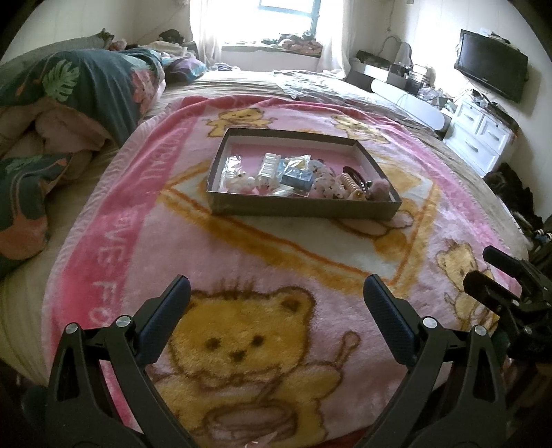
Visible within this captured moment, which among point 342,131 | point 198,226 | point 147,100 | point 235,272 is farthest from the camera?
point 342,131

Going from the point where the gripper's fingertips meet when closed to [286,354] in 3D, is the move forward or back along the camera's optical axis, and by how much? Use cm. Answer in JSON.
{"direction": "forward", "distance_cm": 3.7}

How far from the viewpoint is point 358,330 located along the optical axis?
18.6 centimetres

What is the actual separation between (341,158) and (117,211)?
18.10 inches

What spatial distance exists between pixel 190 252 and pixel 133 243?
8.9 cm

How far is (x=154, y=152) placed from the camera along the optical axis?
40.2 cm

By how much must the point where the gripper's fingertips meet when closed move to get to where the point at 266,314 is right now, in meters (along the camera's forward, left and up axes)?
(0.067, 0.009, -0.060)

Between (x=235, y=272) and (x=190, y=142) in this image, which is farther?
(x=190, y=142)

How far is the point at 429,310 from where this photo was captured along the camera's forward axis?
0.20 meters

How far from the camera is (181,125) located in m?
0.51

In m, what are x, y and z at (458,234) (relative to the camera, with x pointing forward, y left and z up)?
(0.315, -0.374, -0.031)

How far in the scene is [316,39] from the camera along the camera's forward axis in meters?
2.05

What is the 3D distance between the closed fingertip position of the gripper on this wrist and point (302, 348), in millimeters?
99

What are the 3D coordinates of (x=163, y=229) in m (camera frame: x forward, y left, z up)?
(0.265, 0.154, -0.013)

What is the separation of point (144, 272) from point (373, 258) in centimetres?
29.3

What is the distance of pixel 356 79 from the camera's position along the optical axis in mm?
2195

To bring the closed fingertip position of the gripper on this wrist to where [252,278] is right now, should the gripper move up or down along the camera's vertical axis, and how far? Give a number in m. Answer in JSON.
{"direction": "down", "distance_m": 0.030}

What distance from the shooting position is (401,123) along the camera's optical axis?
0.81 m

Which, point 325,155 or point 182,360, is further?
point 325,155

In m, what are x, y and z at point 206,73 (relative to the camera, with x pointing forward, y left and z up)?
(1.266, 0.517, 1.105)

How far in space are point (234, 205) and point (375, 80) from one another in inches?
101.12

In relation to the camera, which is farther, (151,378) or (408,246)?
(408,246)

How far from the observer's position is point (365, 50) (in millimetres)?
2094

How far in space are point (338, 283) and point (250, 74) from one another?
150.6cm

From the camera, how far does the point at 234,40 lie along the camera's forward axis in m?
1.99

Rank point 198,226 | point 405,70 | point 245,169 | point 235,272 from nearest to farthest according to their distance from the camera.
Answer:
1. point 235,272
2. point 198,226
3. point 245,169
4. point 405,70

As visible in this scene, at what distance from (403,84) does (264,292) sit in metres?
2.65
